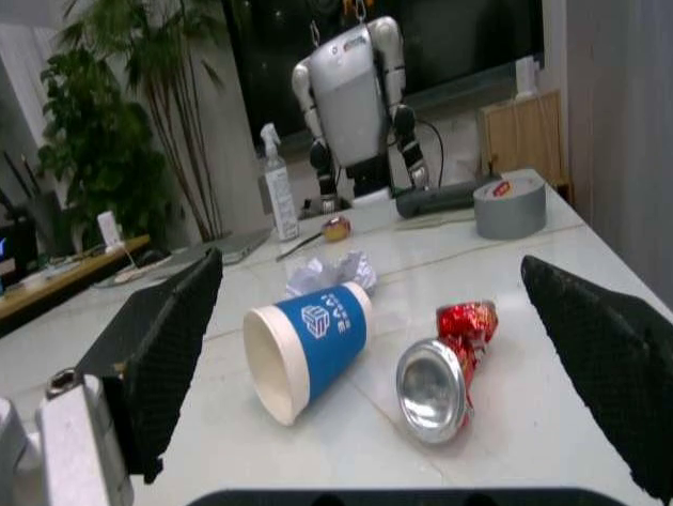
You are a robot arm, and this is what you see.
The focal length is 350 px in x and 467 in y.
What's the range from the camera to point (624, 139)? A rough figure will do. Don't use digits.
Answer: One hundred thirty-one centimetres.
I'm trying to tell which is farther from the camera, point (428, 94) or the grey tape roll at pixel (510, 202).
Answer: Point (428, 94).
Find the depth of the crushed red can at pixel (445, 371). A rough figure will do. Don't use digits.
Answer: Twenty-five centimetres.
Tell me: point (469, 91) or the blue-and-white paper cup at pixel (306, 346), which is nearer the camera?
Answer: The blue-and-white paper cup at pixel (306, 346).
